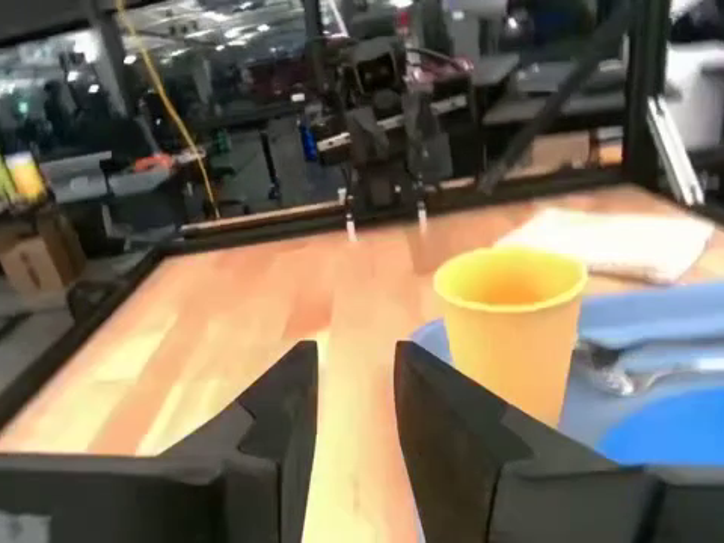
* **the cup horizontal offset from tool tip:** right 10.2 centimetres
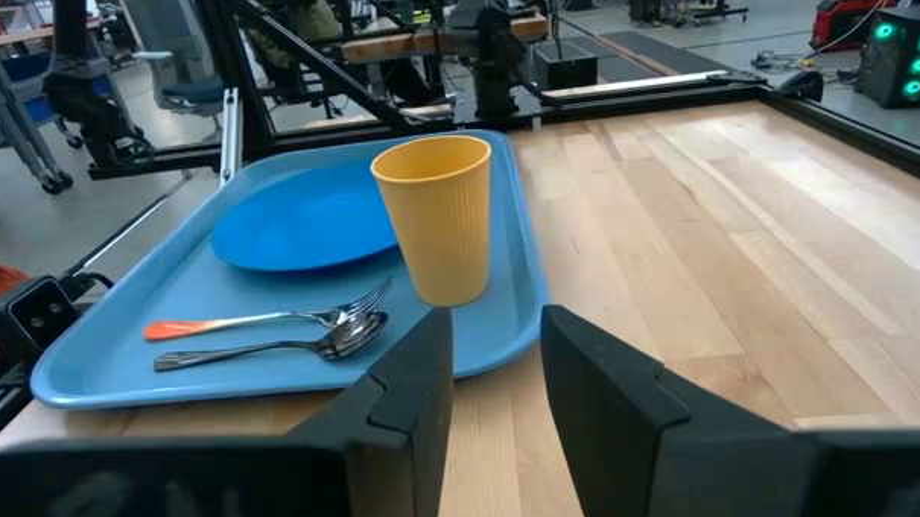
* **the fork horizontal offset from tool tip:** left 20.1 centimetres
